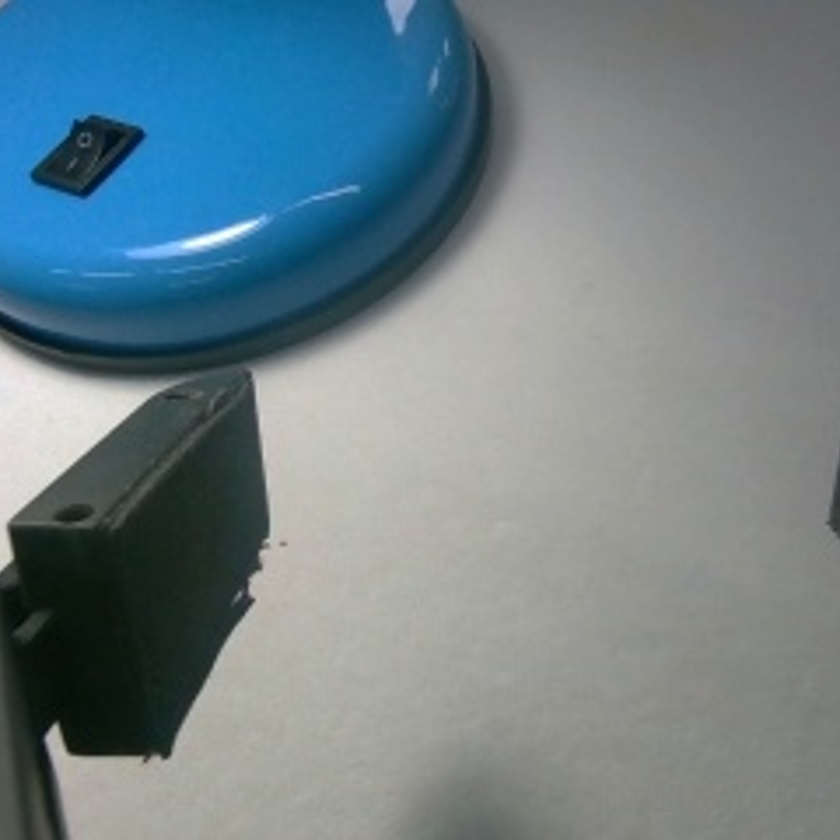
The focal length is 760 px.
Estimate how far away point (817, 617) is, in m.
0.129
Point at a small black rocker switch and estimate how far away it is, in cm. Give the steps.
Pixel: (85, 152)
Edge pixels: (58, 188), (113, 124)
Span in the image = √((113 − 58)² + (188 − 124)²) = 84 px
Physical span ≈ 1.8 cm
Distance from the camera = focal length × physical span ÷ span in the image = 760 × 1.8 ÷ 84 = 16.3 cm
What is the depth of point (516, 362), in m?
0.160
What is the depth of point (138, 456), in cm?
7.5
